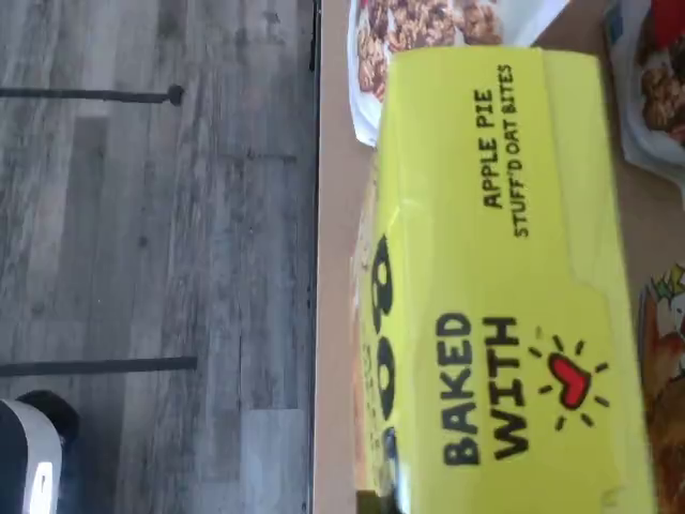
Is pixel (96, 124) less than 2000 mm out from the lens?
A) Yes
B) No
A

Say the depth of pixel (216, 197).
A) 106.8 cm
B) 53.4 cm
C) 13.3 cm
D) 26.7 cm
A

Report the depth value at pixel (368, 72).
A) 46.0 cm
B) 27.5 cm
B

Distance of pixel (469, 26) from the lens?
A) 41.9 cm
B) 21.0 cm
B

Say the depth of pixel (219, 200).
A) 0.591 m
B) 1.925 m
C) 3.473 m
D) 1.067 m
D

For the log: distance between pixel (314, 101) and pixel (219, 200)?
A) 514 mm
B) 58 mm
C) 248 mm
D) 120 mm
C

